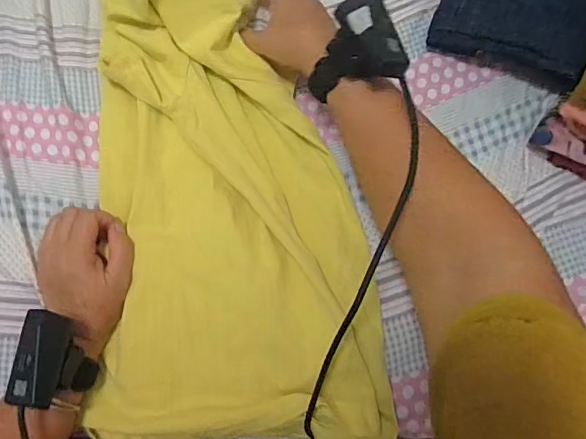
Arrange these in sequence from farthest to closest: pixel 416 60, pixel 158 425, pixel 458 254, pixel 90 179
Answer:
1. pixel 416 60
2. pixel 90 179
3. pixel 158 425
4. pixel 458 254

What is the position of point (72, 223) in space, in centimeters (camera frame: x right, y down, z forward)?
(-19.1, 0.3, 37.6)

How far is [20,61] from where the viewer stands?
1.438 ft

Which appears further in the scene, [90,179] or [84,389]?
[90,179]

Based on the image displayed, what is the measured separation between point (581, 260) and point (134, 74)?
17.50 inches

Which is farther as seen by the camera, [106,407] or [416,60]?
[416,60]

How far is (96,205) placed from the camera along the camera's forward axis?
42.3 centimetres

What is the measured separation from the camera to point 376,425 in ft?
1.291

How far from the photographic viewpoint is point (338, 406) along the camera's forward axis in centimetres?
39.5

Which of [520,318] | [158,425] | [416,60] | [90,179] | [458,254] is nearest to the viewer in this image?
[520,318]

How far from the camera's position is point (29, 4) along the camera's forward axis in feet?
1.483

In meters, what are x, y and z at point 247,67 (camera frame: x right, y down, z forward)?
(-0.047, -0.146, 0.443)

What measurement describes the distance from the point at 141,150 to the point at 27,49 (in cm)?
17.2

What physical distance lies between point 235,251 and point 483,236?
19.5 centimetres

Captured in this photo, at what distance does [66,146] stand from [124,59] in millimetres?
101

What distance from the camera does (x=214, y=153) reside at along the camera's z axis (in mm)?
429

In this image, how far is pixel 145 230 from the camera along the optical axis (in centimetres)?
40.8

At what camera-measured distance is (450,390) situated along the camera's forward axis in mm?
294

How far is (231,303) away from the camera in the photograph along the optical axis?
1.322ft

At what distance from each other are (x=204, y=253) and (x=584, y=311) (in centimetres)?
33.5

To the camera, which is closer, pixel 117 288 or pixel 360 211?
pixel 117 288

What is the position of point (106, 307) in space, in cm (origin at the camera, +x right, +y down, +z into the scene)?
(-16.0, 7.5, 37.5)

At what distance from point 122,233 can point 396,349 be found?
26.4 centimetres
